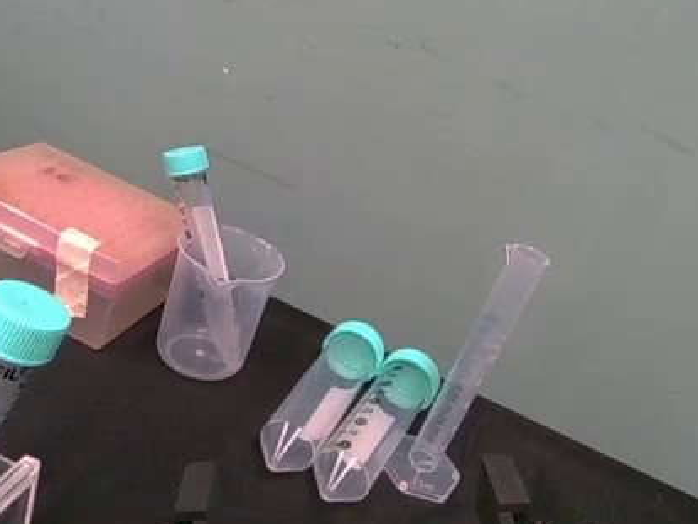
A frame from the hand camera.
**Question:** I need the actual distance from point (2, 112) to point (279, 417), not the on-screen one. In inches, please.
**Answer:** Around 26.0 in

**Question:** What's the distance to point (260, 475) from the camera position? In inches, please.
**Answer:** Around 12.1 in

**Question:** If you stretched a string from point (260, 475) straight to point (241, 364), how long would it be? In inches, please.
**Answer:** Around 2.9 in

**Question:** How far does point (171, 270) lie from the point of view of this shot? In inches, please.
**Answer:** Around 14.8 in

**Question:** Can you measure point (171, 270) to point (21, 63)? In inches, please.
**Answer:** Around 20.8 in

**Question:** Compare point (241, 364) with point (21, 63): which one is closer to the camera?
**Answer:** Point (241, 364)

